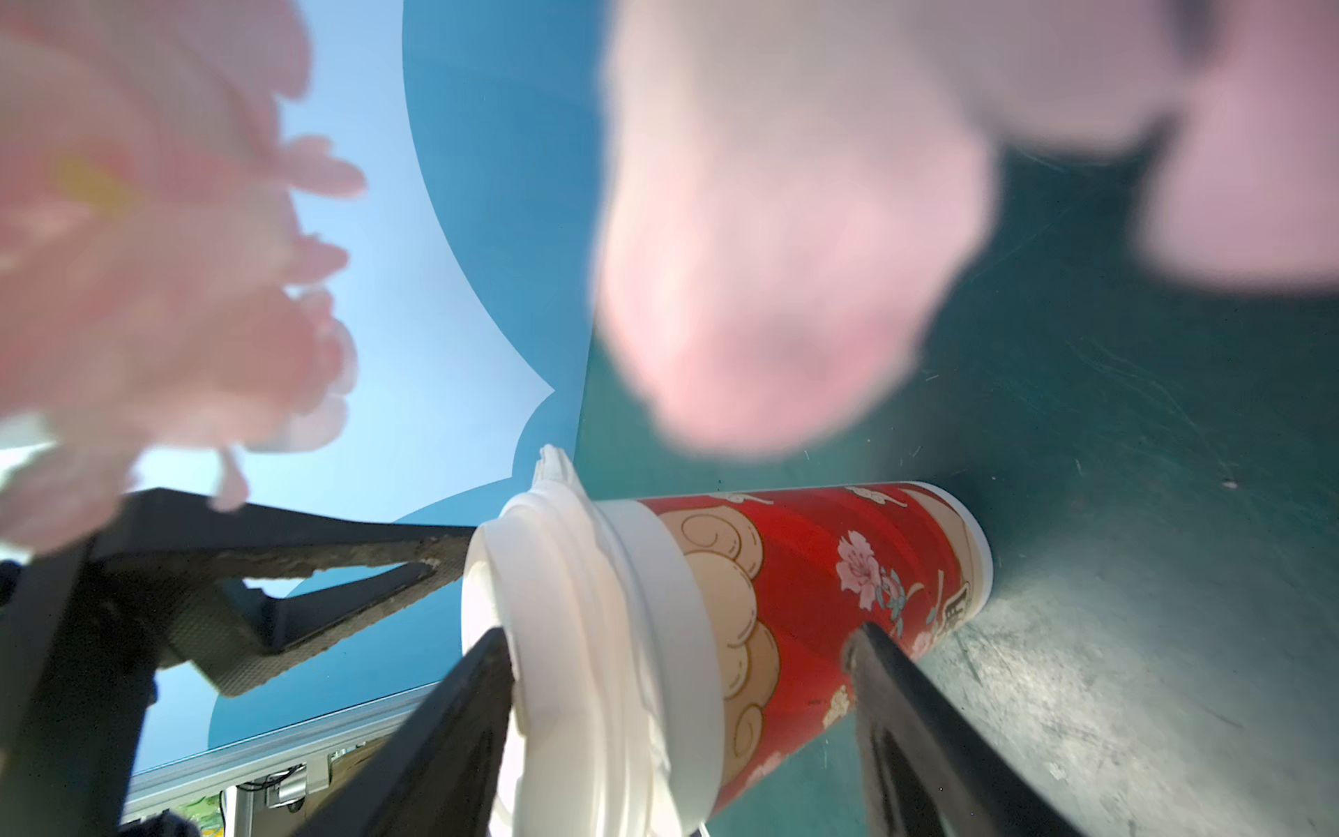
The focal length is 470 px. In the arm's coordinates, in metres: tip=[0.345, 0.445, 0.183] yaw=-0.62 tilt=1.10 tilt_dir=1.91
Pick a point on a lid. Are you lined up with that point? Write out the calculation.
Lid: at (572, 653)
Spot straight below the gripper: (669, 671)
Gap right in the picture ≈ -0.005 m
Gap up in the picture ≈ 0.006 m
Picture right, in the arm's axes = (cos(yaw), sin(yaw)) = (cos(-0.62), sin(-0.62)) = (0.814, -0.581)
Picture up, in the arm's axes = (-sin(yaw), cos(yaw)) = (0.581, 0.814)
Move = gap right × picture right + gap up × picture up = -0.005 × (0.814, -0.581) + 0.006 × (0.581, 0.814) = (-0.001, 0.008) m
Goal = tip + move = (0.345, 0.445) + (-0.001, 0.008) = (0.344, 0.453) m
Distance to move = √((-0.001)² + 0.008²) = 0.008 m
Lined up (within 0.02 m)? 0.008 < 0.02, so yes
